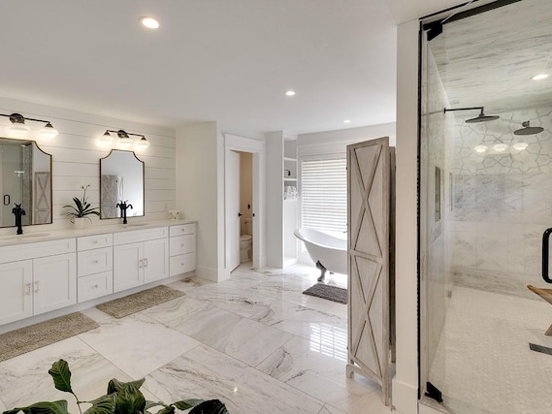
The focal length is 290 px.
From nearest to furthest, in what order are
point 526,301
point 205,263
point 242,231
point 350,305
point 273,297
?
point 526,301, point 350,305, point 273,297, point 205,263, point 242,231

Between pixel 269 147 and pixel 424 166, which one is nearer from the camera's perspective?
pixel 424 166

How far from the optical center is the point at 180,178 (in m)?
5.04

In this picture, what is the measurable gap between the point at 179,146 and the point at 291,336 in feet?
11.8

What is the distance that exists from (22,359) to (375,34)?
3838 mm

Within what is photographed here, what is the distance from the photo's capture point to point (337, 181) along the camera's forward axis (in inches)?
207

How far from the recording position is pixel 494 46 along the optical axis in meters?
1.78

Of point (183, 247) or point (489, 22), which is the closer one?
point (489, 22)

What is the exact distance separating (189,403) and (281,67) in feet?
7.90

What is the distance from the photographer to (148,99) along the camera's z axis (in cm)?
338

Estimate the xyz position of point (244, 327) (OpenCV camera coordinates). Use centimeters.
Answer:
(-33, 127, 311)

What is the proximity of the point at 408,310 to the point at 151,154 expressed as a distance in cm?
432

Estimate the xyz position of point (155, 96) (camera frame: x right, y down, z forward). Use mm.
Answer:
(-1333, -1226, 3277)

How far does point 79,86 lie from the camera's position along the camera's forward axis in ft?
9.75

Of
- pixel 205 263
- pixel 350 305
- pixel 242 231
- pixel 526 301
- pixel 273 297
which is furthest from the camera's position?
pixel 242 231

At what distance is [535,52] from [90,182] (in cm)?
474

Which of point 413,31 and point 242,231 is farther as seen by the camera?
point 242,231

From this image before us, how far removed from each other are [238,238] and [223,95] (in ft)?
9.49

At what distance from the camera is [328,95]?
3.25 metres

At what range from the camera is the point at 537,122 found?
161 centimetres

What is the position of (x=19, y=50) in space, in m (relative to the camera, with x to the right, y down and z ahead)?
(-1.91, -1.16, 2.22)

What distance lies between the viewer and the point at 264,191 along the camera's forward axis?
5.41m

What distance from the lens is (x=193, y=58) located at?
7.69 ft
